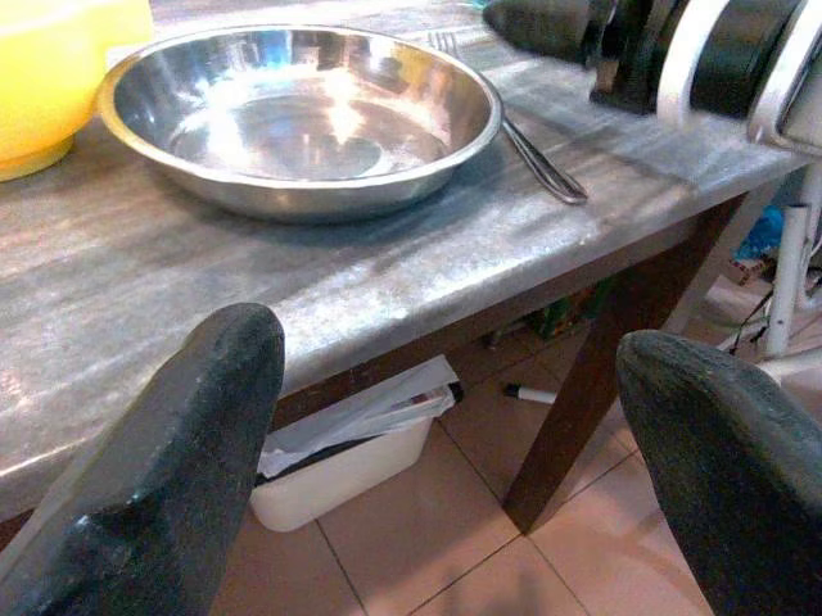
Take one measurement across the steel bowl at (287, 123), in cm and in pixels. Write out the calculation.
Real span ≈ 15.1 cm
Edge pixels: (105, 123), (498, 123)
Span in pixels = 498 − 105 = 393 px
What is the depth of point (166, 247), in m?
0.190
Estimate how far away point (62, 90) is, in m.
0.188
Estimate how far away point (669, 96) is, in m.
0.216
